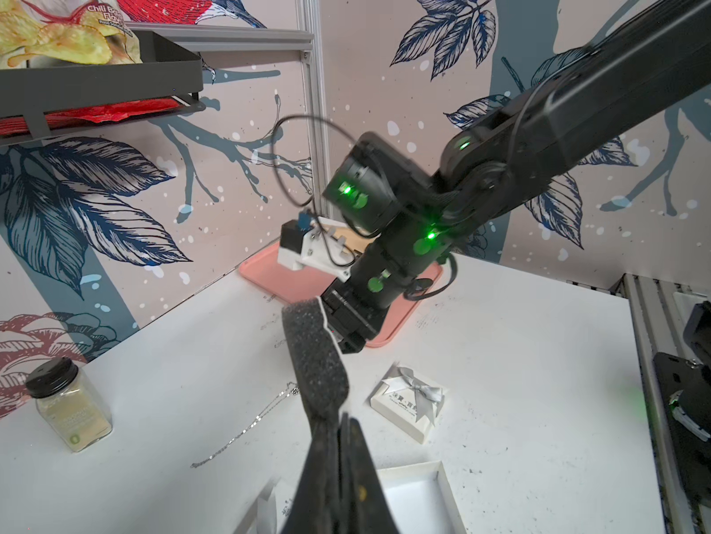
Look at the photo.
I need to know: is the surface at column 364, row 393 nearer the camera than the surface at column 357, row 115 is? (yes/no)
yes
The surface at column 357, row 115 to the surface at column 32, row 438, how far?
roughly 0.807 m
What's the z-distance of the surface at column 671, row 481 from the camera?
roughly 0.336 m
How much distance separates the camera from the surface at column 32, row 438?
roughly 0.360 m
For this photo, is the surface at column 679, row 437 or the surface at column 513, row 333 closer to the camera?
the surface at column 679, row 437
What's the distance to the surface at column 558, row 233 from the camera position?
roughly 0.656 m
